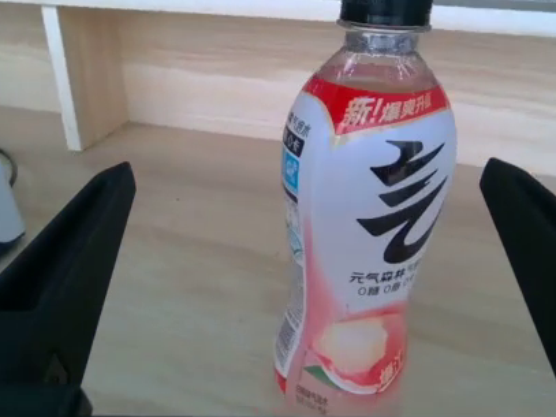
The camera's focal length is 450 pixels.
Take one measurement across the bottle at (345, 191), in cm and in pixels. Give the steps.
Real size ≈ 5.8 cm
Opposite edges: (285, 189), (446, 195)
Size in the image = √((446 - 285)² + (195 - 189)²) = 161 px
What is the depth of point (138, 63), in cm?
52.1
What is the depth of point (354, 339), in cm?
17.7
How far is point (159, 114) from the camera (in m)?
0.540
